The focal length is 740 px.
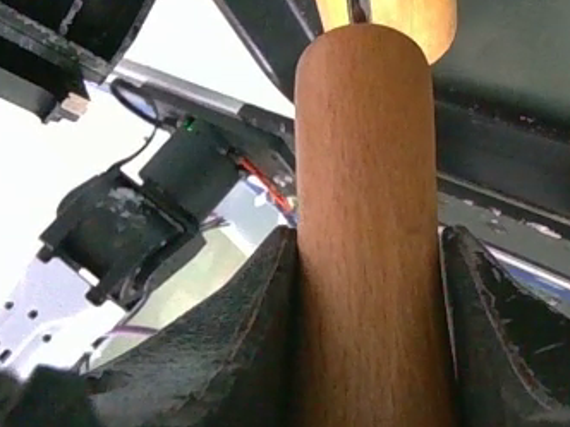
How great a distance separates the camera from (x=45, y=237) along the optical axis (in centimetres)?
53.1

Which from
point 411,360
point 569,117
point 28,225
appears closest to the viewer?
point 411,360

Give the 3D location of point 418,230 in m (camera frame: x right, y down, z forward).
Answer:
(0.023, 0.003, 0.123)

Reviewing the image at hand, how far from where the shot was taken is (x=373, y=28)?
14.4 centimetres

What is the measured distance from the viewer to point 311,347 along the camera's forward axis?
0.113 meters

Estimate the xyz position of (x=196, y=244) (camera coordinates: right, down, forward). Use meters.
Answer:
(-0.062, 0.021, 0.555)

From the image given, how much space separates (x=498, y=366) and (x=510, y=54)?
0.616 feet

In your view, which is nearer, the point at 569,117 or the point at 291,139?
the point at 569,117

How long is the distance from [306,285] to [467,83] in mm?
180

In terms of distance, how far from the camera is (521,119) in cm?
27.2

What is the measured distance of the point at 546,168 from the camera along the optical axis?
10.74 inches

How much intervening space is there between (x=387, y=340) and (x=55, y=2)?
0.206 meters

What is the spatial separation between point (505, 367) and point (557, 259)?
0.972 feet

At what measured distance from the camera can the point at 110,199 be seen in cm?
53.9

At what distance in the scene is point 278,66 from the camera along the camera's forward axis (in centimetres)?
33.9

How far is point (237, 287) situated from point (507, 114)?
197 millimetres

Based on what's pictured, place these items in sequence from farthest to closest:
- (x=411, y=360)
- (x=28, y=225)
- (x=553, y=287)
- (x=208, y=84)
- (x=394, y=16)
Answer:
(x=28, y=225)
(x=208, y=84)
(x=553, y=287)
(x=394, y=16)
(x=411, y=360)

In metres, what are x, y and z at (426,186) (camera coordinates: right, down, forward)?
(0.025, -0.005, 0.130)

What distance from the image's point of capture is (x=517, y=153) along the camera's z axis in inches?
11.12

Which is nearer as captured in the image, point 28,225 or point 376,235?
point 376,235

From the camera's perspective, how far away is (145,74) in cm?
59.8

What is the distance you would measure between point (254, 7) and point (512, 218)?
0.157m
